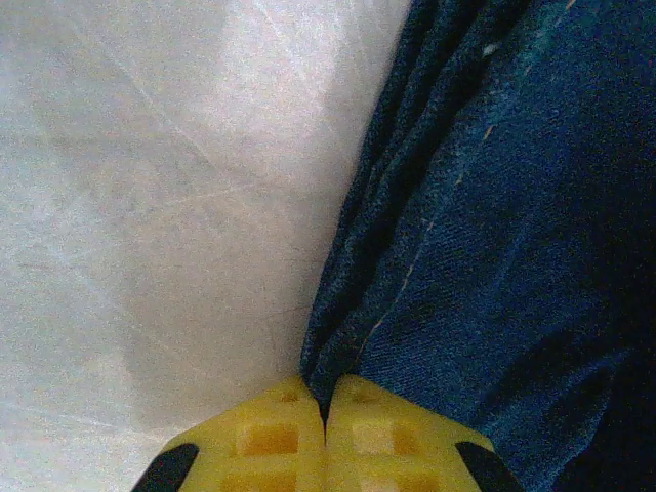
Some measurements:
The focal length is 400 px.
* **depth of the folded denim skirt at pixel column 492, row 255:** 3.4 inches
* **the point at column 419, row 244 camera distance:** 3.0 inches
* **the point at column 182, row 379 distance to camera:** 3.2 inches
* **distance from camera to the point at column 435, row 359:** 3.6 inches
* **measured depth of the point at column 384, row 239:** 3.0 inches
